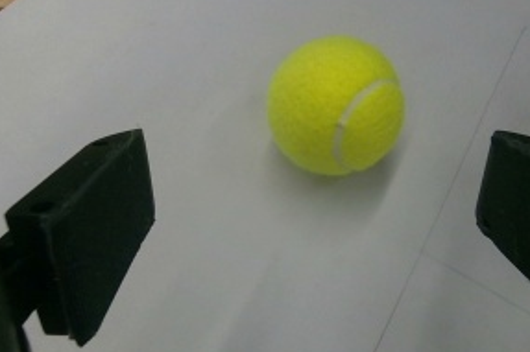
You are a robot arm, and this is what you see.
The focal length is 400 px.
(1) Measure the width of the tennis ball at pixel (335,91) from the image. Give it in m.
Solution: 0.061 metres or so.
